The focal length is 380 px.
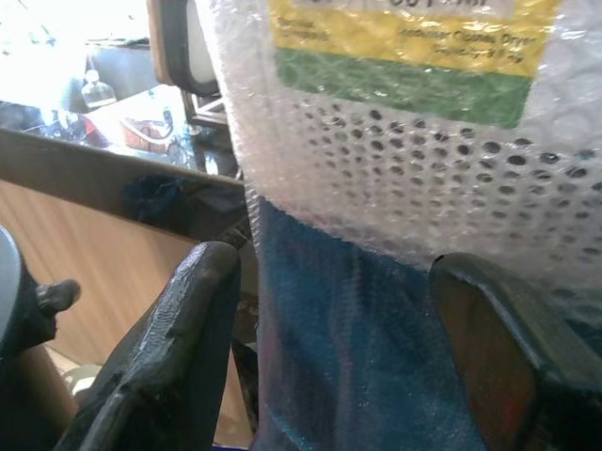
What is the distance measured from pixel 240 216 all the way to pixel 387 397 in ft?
0.785

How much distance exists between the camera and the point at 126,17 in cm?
96.7

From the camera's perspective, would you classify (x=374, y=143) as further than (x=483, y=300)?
Yes

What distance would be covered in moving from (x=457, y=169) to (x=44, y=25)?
1.325 m

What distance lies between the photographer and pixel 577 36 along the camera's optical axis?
0.085 m

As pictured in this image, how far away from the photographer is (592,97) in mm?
90

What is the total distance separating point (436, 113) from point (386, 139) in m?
0.020

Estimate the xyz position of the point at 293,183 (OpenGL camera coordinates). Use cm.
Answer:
(-0.3, 1.8, -17.6)

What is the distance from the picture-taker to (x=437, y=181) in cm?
12.9

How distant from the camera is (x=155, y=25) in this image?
320 millimetres

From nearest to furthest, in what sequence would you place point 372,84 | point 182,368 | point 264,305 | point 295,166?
point 182,368
point 372,84
point 295,166
point 264,305

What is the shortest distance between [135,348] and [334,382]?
20.7cm

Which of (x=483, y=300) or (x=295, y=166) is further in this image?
(x=295, y=166)

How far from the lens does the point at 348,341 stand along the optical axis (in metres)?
0.220

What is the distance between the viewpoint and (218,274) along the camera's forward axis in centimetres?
7.9

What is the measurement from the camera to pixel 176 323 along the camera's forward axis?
2.52 inches

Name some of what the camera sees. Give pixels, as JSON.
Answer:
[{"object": "wooden panel", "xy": [85, 244]}, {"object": "cluttered table", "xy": [113, 122]}]

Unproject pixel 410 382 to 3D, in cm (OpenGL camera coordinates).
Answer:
(5.8, -8.4, -19.9)
